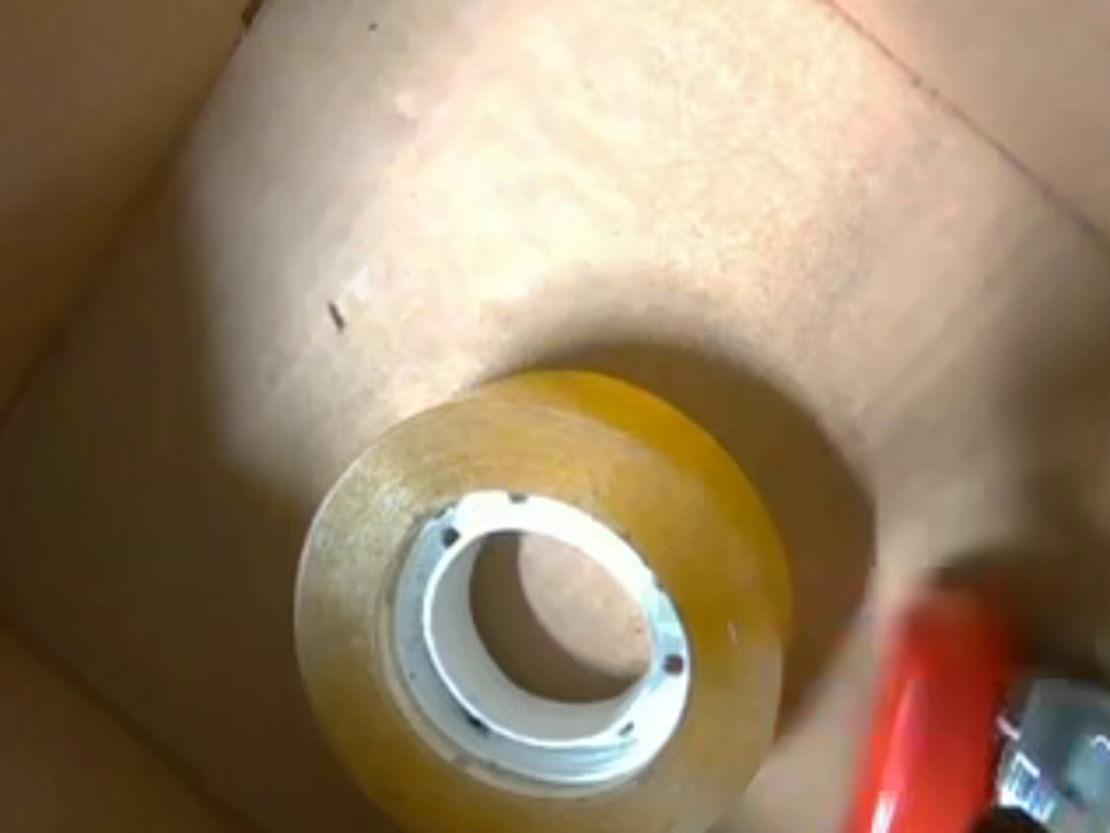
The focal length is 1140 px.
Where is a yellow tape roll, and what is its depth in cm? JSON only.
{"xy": [558, 789], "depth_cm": 13.2}
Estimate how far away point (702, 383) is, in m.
0.13
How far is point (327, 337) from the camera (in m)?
0.14
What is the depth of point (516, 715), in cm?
13.8
